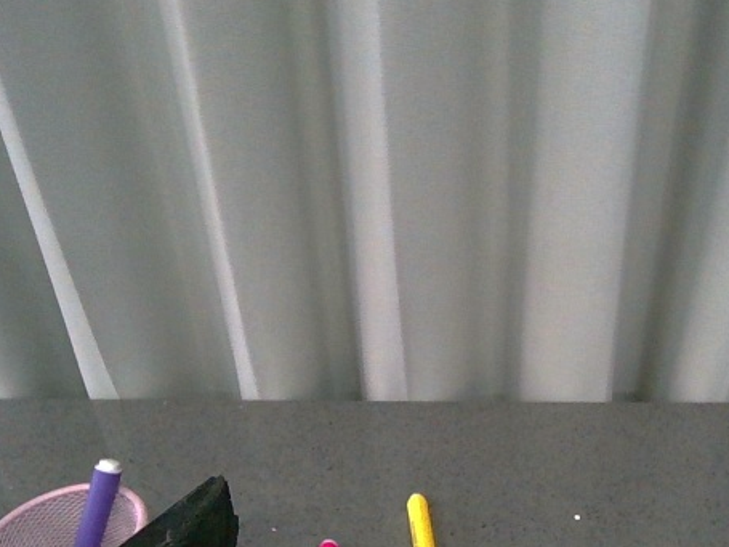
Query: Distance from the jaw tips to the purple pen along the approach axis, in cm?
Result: About 18.8 cm
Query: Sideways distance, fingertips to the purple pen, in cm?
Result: Left 18.5 cm
